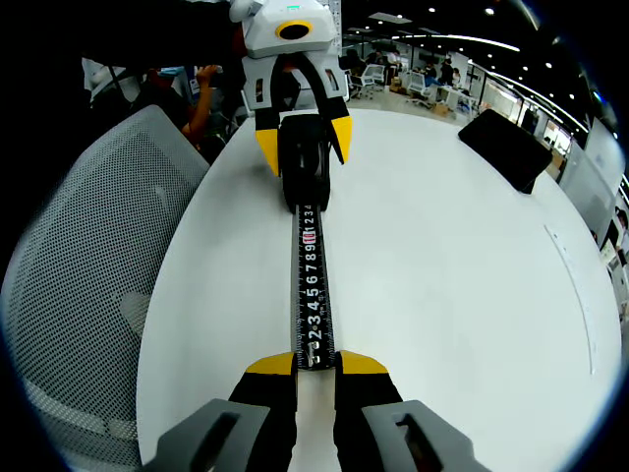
**I'd like the distance from the camera to the surface at (422, 306).**
5.7 in

**I'd like the distance from the camera to the surface at (260, 181).**
9.9 in

**I'd like the distance from the camera to the surface at (420, 318).**
5.5 in

**I'd like the distance from the camera to the surface at (368, 230).**
7.6 in

**I'd like the distance from the camera to the surface at (428, 96).**
103.1 in

**I'd like the distance from the camera to the surface at (473, 315).**
5.3 in

**Tell me how far into the scene the surface at (151, 213) sits, measured from the camera.**
8.3 in

**I need the actual distance from the surface at (420, 318) to the surface at (368, 230), not the on-screen one.**
3.7 in

